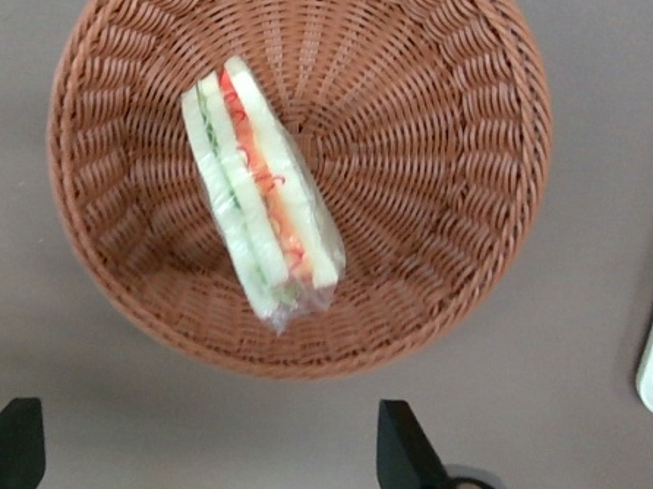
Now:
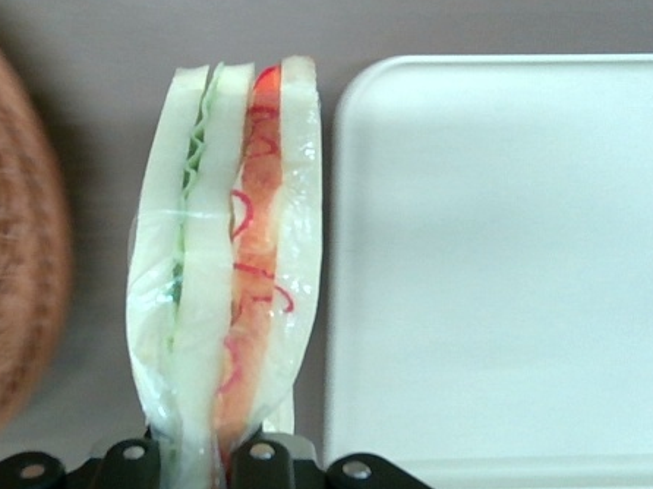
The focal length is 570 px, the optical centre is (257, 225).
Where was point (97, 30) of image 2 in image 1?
[554, 32]
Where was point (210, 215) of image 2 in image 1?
out of view
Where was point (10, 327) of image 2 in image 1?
[450, 261]
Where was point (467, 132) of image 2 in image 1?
out of view
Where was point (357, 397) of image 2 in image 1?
out of view
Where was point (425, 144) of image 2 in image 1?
out of view
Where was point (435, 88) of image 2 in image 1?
out of view
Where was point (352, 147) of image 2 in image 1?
out of view
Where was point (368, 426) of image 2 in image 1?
out of view
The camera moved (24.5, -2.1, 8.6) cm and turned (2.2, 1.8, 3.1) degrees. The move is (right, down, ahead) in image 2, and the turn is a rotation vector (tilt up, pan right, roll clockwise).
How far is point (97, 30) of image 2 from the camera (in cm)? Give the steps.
In image 1: (554, 32)
Lens distortion: small
Corrected for the turn = (554, 32) rotated by (-2.2, -1.8, -3.1) degrees = (518, 44)
Parallax in x = 518 - 97 = 421 px
Pixels from centre = 518 - 257 = 261 px
Depth = (focal length × move right - pixels from centre × move ahead) / parallax = (570 × 24.5 - 261 × 8.6) / 421 = (13965 - 2244.6) / 421 = 11720.4 / 421 = 27.8 cm
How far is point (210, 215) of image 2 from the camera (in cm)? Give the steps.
In image 1: out of view, so can't triangulate
Estimated depth ≈ 13.4 cm
